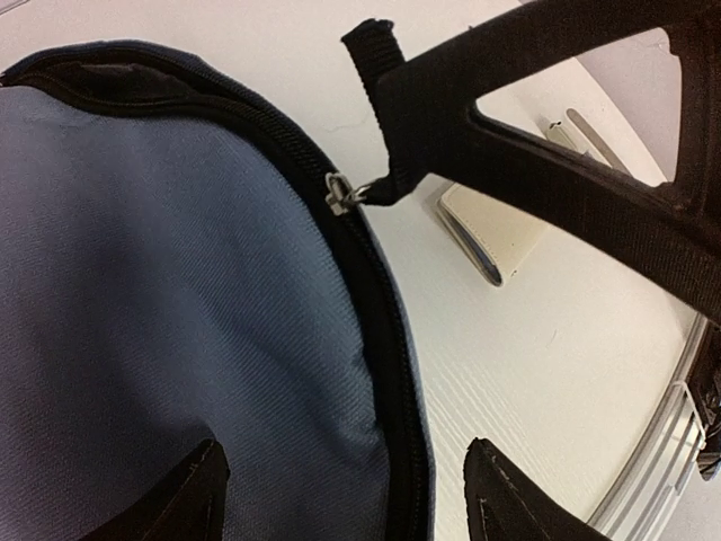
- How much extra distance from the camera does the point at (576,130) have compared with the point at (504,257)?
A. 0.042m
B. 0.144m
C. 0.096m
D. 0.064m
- D. 0.064m
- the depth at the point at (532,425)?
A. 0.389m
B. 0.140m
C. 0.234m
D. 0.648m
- C. 0.234m
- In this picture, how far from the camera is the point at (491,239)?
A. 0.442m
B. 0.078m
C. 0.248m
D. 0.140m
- C. 0.248m
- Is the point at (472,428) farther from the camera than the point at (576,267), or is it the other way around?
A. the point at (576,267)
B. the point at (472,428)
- A. the point at (576,267)
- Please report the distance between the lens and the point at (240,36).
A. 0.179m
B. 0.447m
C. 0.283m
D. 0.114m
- C. 0.283m
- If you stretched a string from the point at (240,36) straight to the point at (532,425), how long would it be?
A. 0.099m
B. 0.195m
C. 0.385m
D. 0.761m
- C. 0.385m
